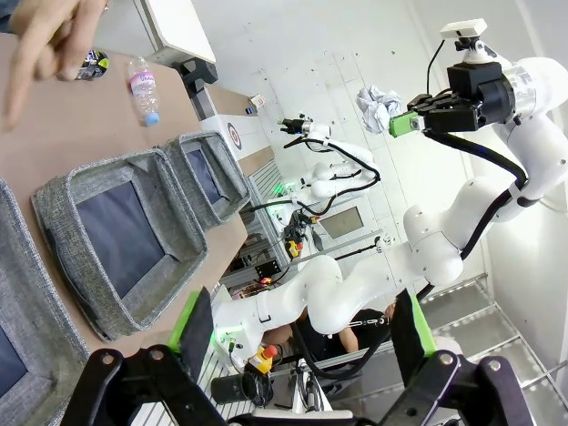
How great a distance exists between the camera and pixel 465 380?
8.4 cm

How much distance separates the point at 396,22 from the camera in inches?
122.50

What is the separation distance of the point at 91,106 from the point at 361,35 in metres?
3.436

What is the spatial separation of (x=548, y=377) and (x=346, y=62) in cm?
395.7

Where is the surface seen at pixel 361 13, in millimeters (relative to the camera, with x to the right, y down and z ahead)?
(850, -2203, 3128)

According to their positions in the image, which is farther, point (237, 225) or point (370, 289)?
point (237, 225)

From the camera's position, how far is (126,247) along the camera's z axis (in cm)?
50.0

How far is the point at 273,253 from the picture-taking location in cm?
202.2

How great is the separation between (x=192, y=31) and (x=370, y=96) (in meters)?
1.235

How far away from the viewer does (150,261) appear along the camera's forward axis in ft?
1.802

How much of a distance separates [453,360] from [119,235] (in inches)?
20.35

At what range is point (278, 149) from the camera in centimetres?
333.0

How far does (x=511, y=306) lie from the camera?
119.83 inches

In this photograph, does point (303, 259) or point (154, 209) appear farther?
point (303, 259)

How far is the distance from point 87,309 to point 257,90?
3503mm

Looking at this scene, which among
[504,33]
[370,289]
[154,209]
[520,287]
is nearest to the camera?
[154,209]

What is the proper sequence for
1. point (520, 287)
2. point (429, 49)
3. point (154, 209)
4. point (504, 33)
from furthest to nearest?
point (429, 49) > point (520, 287) > point (504, 33) > point (154, 209)

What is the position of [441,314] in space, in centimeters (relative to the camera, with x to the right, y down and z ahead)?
(192.7, 123.7, 360.9)

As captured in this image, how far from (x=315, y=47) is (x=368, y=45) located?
58.3 cm

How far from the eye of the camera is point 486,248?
134.46 inches

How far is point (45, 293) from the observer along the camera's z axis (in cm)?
25.3

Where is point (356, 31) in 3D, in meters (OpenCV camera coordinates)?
(0.788, -1.994, 3.208)

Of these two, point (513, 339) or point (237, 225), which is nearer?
point (237, 225)
